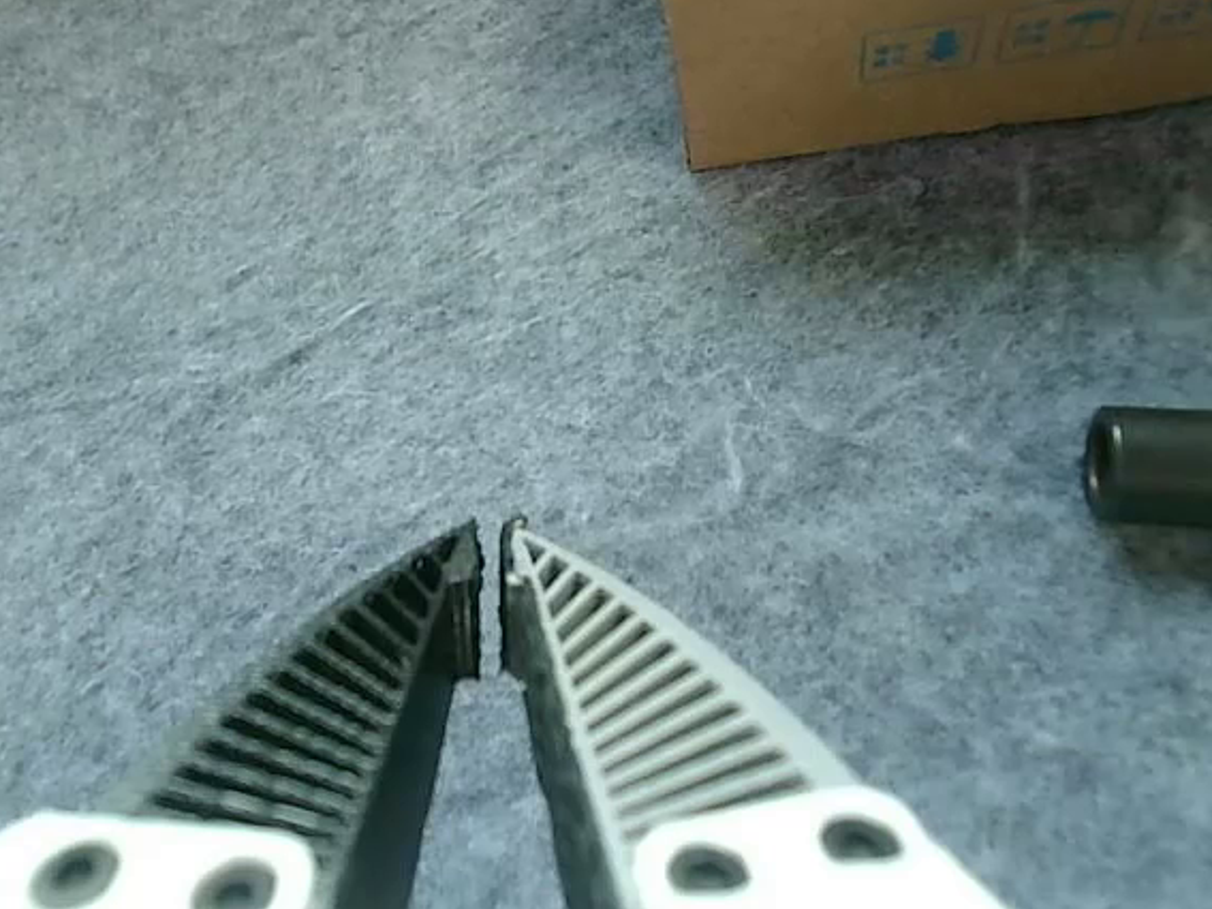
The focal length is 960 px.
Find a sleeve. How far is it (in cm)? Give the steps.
Pixel: (1155, 465)
Edges: (1151, 407), (1151, 525)
Size in the image = 525 - 407 = 118 px
Physical size ≈ 1.7 cm
Distance from the camera = focal length * physical size / size in the image = 960 * 1.7 / 118 = 13.8 cm
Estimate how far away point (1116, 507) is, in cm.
14.5
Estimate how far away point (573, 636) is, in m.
0.106
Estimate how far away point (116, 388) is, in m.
0.216
